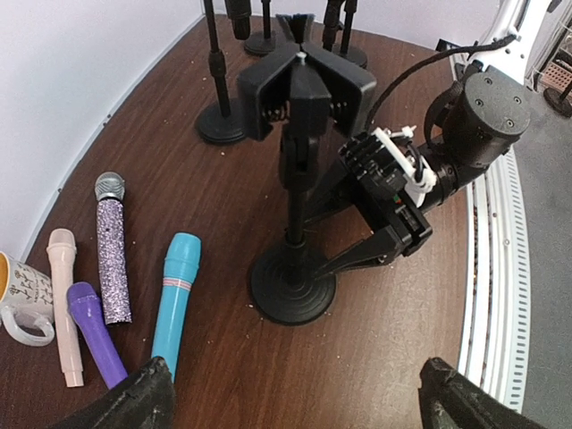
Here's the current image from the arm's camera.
- To crop away whatever lies beyond the black microphone located at (239, 11), on the side opposite the glittery purple microphone located at (110, 185), which edge of the image would you trim, right or left?
= right
- If you average the pixel positions of the black microphone located at (239, 11) and the glittery purple microphone located at (110, 185), is the result to the right or left of the black microphone located at (239, 11)?
= left
